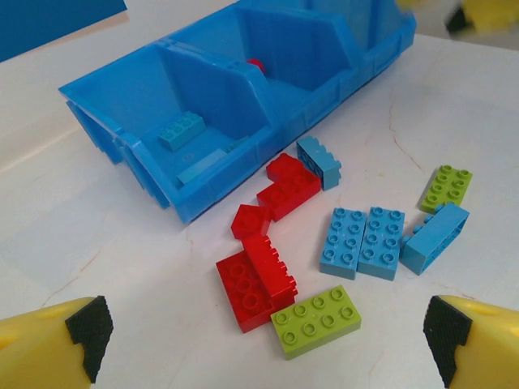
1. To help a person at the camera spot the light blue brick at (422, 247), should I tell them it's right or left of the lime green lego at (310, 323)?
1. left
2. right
2
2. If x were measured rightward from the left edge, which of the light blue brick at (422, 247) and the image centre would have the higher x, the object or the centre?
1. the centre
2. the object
2
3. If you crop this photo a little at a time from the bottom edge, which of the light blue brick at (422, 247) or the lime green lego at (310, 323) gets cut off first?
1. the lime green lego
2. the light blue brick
1
